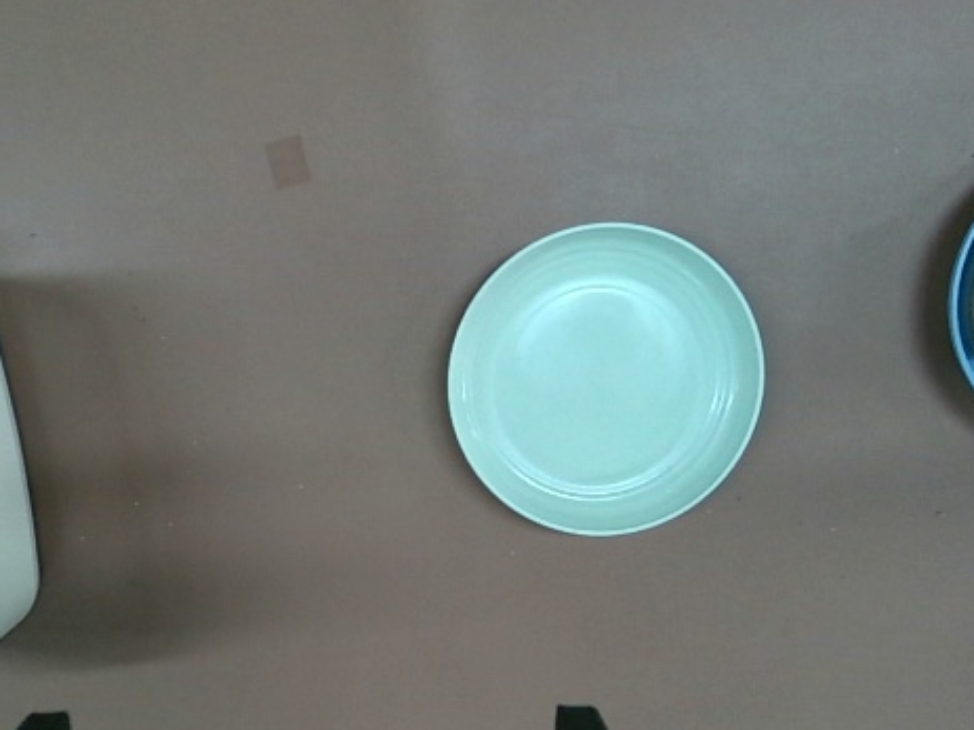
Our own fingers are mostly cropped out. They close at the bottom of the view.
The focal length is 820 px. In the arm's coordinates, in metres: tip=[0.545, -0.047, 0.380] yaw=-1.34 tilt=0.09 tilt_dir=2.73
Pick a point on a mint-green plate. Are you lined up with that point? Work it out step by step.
Mint-green plate: pixel (604, 369)
Going straight down, the gripper lands at: (387, 418)
Error right in the image ≈ 0.142 m
Error up in the image ≈ 0.031 m
Image right, in the arm's axes = (cos(yaw), sin(yaw)) = (cos(-1.34), sin(-1.34)) = (0.229, -0.973)
Image up, in the arm's axes = (-sin(yaw), cos(yaw)) = (0.973, 0.229)
Move = error right × image right + error up × image up = 0.142 × (0.229, -0.973) + 0.031 × (0.973, 0.229) = (0.063, -0.131) m
Target = tip + move = (0.545, -0.047) + (0.063, -0.131) = (0.608, -0.178) m
Distance to move = √(0.063² + (-0.131)²) = 0.145 m
Lined up (within 0.02 m)? 0.145 ≥ 0.02, so no
